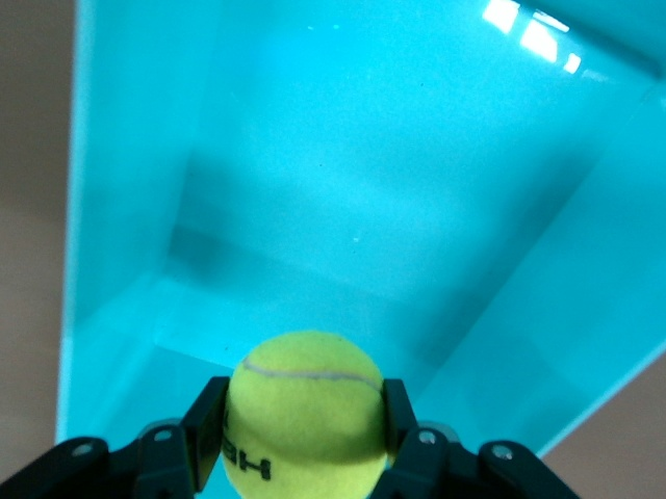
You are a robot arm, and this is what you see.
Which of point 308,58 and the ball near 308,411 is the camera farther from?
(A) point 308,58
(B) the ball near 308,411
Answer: A
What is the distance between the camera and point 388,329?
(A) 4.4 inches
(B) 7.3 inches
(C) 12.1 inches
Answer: C
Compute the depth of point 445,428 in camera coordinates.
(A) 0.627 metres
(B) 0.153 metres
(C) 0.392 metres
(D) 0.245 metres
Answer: D
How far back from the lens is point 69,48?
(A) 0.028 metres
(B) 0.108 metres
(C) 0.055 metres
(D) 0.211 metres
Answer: D
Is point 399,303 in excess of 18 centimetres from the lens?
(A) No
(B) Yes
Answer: B
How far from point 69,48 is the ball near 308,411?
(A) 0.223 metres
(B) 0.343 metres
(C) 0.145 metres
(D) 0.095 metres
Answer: A
